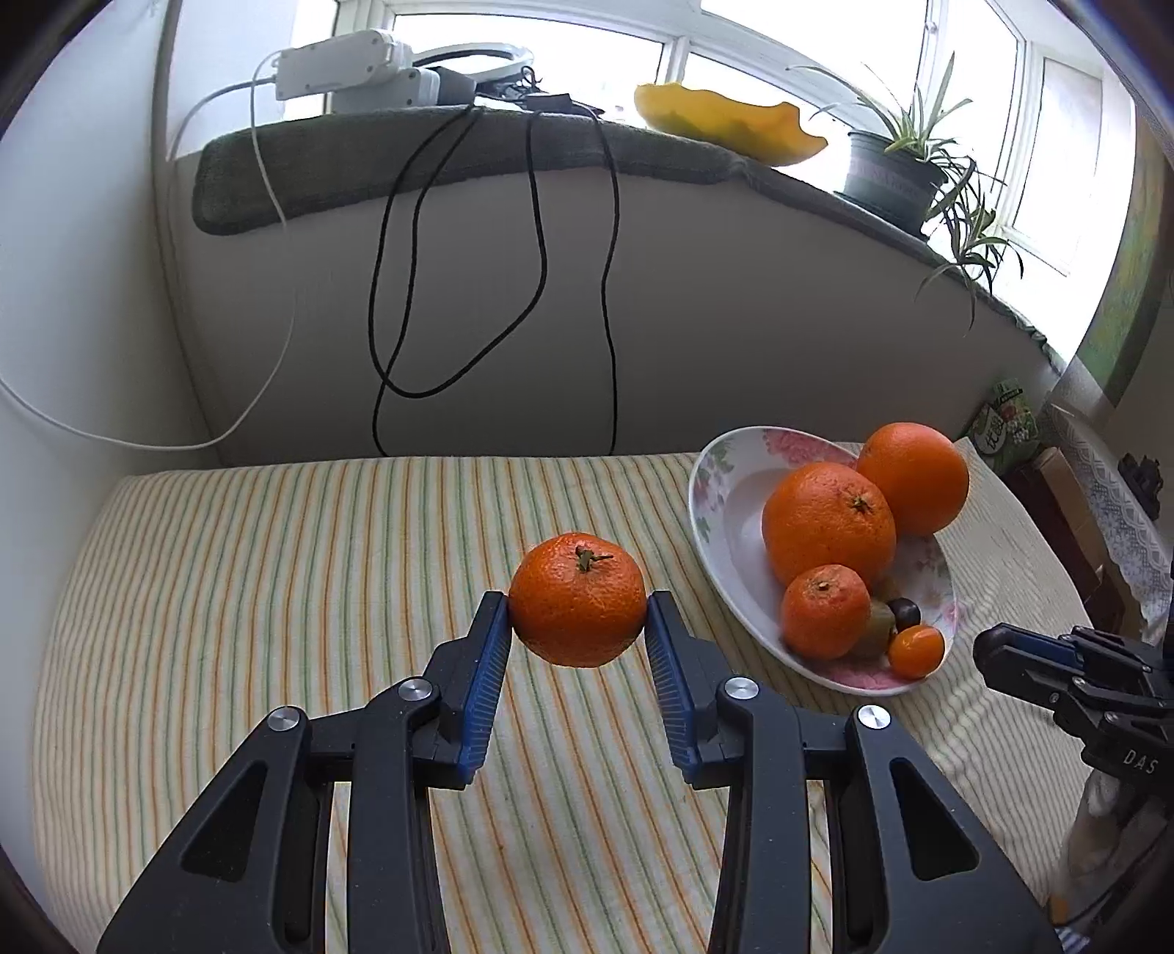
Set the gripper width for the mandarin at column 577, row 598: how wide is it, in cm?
3.5 cm or so.
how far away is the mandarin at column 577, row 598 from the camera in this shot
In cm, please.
I'd say 10.5 cm.
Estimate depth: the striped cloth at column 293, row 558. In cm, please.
It's roughly 18.3 cm from the lens.
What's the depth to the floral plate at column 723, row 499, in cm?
Around 23.0 cm.
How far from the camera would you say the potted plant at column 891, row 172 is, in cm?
I'd estimate 34.5 cm.
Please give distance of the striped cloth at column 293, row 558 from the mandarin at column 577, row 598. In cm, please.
15.6 cm or so.
